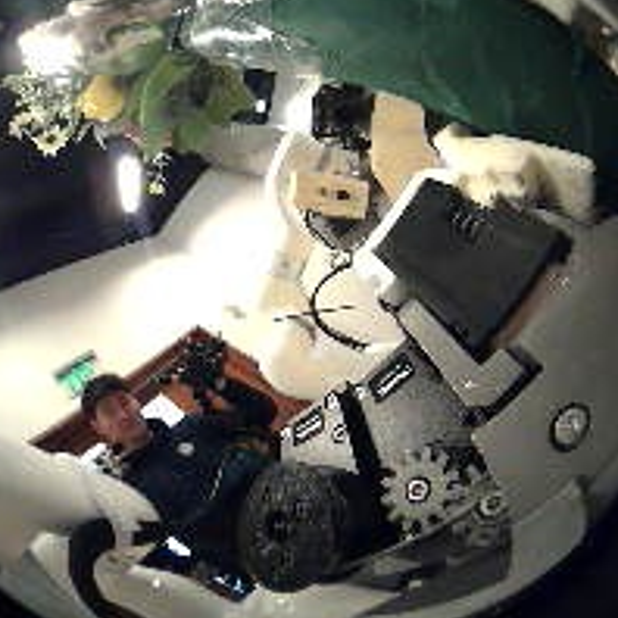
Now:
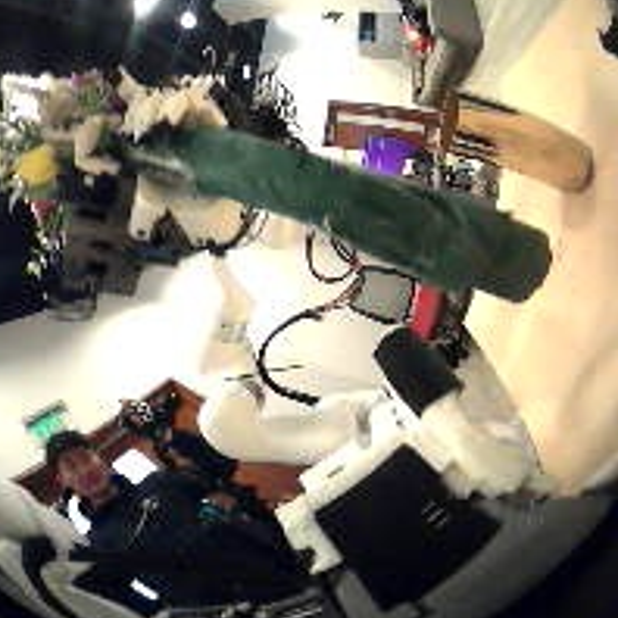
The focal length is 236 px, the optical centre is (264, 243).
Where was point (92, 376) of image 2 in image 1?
[124, 323]
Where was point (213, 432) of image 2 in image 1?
[272, 370]
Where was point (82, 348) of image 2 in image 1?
[113, 296]
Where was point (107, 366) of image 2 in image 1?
[139, 313]
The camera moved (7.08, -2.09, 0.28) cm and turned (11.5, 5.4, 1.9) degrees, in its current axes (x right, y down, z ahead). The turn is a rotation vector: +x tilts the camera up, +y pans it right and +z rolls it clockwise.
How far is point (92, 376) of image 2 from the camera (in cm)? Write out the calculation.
Same point in image 1: (124, 323)
Lens distortion: too large to triangulate
Depth by eye ≈ 134.9 cm
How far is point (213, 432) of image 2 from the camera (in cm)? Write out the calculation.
Same point in image 1: (272, 370)
Lens distortion: too large to triangulate
Depth by eye ≈ 36.1 cm
